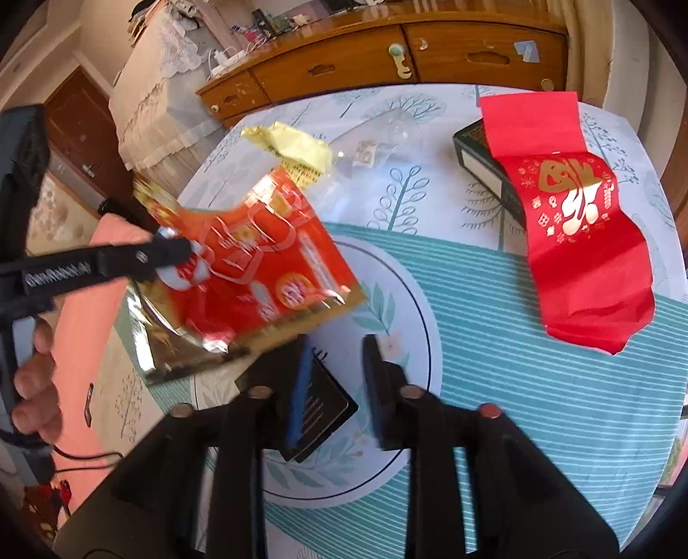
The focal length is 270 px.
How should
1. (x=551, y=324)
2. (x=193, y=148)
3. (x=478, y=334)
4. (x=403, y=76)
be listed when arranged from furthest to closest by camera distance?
(x=193, y=148) > (x=403, y=76) > (x=478, y=334) > (x=551, y=324)

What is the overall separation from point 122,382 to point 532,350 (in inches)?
16.82

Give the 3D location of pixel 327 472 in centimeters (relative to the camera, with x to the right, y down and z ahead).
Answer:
(-0.4, 12.0, 12.4)

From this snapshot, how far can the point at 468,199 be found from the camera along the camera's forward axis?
0.17 meters

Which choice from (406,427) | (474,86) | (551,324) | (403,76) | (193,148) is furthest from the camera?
(193,148)

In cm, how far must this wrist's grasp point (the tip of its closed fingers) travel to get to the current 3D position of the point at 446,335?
6.3

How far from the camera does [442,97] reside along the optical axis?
0.25 metres

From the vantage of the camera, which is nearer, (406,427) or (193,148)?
(406,427)

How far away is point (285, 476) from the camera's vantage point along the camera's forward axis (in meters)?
0.13

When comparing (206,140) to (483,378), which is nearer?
(483,378)

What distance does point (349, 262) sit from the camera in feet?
0.62

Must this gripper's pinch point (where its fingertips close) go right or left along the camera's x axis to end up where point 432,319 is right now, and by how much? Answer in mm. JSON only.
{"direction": "right", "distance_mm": 56}

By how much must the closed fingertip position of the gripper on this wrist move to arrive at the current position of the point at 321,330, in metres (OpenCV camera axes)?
(-0.010, 0.003, 0.043)

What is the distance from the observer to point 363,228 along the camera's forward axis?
199 mm

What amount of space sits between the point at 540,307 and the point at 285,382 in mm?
143

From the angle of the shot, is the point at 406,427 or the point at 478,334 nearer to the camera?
the point at 406,427

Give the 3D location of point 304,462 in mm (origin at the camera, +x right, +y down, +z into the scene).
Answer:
(-19, 118, 132)

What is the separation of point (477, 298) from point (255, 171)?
29.0 cm

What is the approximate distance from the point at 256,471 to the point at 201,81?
131.8 cm

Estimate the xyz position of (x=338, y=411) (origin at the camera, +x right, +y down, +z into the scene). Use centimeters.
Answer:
(0.2, 8.2, 14.0)

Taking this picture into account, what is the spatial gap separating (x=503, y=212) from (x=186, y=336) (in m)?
0.22

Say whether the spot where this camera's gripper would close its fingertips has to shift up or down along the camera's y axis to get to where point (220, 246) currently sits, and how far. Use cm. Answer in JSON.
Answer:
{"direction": "up", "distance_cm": 5.0}

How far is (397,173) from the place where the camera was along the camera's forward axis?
0.21m

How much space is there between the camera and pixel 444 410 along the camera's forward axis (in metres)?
0.07

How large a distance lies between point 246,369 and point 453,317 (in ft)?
0.47

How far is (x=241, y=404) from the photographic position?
0.221ft

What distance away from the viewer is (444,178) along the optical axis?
192 millimetres
